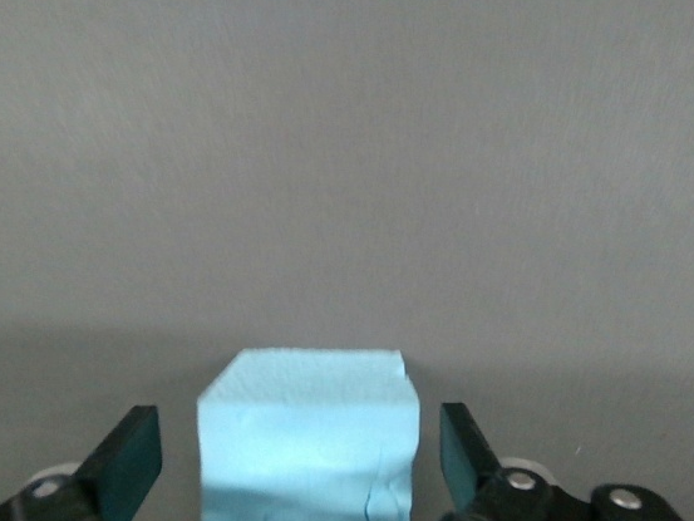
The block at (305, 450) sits 5.3 inches from the camera.
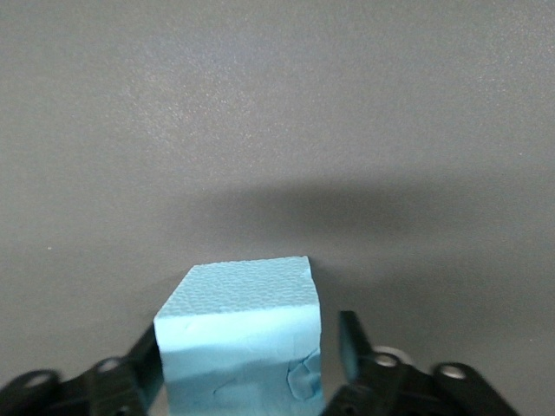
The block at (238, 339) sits 4.5 inches from the camera.
